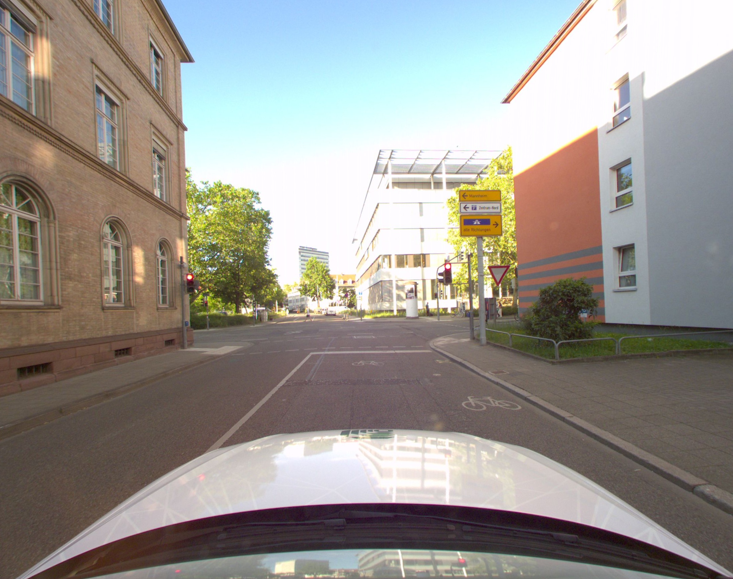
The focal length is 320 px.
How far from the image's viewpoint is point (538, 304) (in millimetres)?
9545

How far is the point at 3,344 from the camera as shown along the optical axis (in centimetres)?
637

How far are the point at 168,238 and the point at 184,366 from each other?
658 cm

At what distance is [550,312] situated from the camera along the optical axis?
357 inches

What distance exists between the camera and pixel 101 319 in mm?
9219

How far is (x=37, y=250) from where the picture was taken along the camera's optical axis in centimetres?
762

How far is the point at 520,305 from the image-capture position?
674 inches

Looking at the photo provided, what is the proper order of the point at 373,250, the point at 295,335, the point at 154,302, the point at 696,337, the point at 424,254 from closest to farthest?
the point at 696,337 → the point at 154,302 → the point at 295,335 → the point at 424,254 → the point at 373,250

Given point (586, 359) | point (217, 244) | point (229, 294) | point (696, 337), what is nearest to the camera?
point (586, 359)

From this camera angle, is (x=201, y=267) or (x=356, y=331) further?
(x=201, y=267)

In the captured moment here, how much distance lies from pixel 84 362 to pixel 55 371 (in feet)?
3.01

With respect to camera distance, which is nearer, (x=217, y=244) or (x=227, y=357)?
(x=227, y=357)

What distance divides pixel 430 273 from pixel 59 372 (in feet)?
145

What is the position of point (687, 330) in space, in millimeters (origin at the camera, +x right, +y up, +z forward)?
(9152, -1181, 9260)

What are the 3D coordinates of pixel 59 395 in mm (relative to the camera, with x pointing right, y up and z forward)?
(-6043, -2078, 6200)

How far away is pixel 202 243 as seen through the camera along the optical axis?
2936 centimetres

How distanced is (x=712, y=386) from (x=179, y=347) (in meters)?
15.9

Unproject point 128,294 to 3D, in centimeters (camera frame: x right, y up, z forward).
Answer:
(-792, -19, 1067)

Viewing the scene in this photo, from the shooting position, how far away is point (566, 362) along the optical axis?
7517mm

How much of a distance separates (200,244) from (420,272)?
96.7ft

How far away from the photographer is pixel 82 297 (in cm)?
854

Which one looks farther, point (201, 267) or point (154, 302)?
point (201, 267)

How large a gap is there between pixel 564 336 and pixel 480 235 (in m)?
4.32
